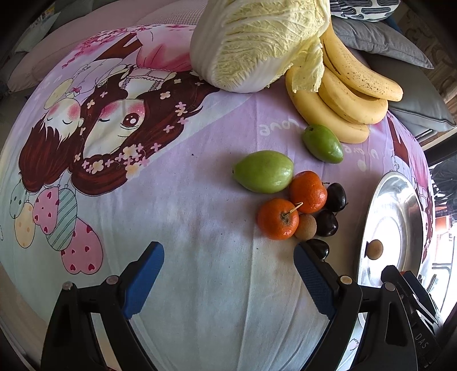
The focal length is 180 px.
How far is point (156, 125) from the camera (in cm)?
16.9
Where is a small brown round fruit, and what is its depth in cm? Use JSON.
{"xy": [305, 232], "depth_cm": 15.1}
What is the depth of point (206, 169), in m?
0.165
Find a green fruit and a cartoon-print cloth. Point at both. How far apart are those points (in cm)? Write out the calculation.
Green fruit: pixel (264, 171), depth ~ 14.2 cm
Cartoon-print cloth: pixel (119, 153), depth ~ 15.7 cm
Difference across the image ~ 14.7 cm
Depth difference = 15.7 - 14.2 = 1.5 cm
Distance = sqrt(difference across the image**2 + depth difference**2) = sqrt(14.7**2 + 1.5**2) = 14.8 cm
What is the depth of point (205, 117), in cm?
17.5
